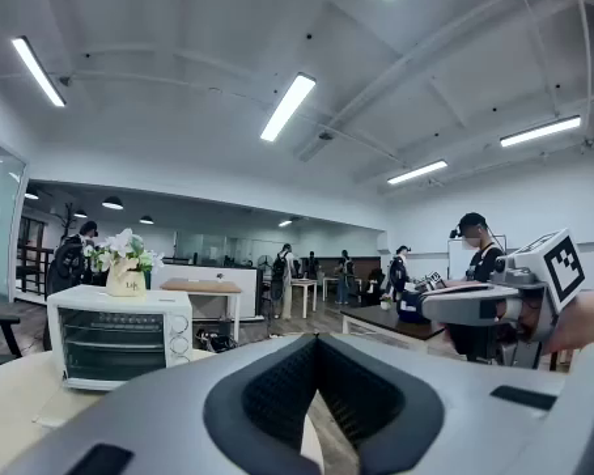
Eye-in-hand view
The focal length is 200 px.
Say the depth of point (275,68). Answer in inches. 89.4 in
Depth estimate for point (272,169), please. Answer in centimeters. 392.4 cm
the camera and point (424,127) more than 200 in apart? No
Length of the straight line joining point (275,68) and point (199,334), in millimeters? 3747 mm
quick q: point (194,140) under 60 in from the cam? No
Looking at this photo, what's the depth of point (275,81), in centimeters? 249.6 cm
